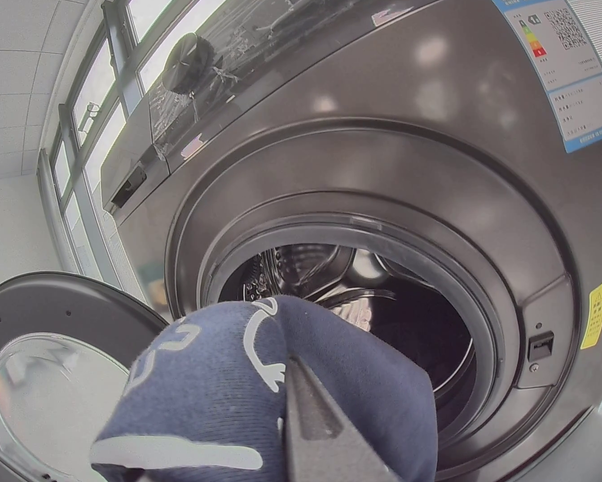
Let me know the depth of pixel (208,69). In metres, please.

0.166 m

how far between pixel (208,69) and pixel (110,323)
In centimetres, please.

32.9 cm

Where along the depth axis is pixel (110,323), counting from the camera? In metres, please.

0.241 m

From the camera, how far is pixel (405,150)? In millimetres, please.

144 mm

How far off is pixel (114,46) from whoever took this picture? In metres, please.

1.017 m

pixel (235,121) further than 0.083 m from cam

yes

